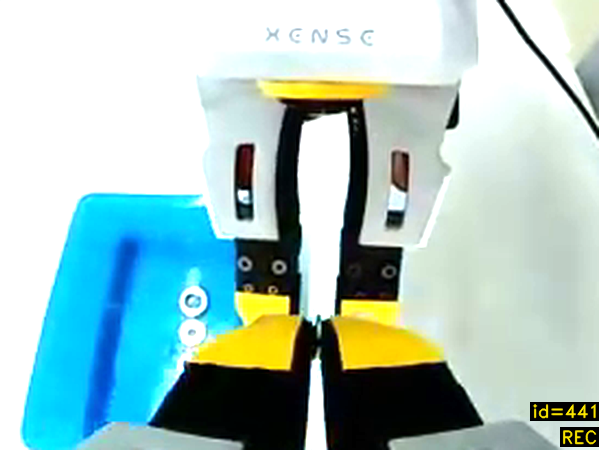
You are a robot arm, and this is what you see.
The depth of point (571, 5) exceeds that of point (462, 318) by 110.5 cm.
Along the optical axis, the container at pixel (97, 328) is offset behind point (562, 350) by 3.7 cm.
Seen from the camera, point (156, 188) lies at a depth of 33.5 cm.
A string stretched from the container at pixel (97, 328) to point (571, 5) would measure 180.3 cm.
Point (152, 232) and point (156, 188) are 4.8 cm apart.
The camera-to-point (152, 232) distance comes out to 30.0 cm.
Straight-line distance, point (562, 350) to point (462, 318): 6.8 cm.
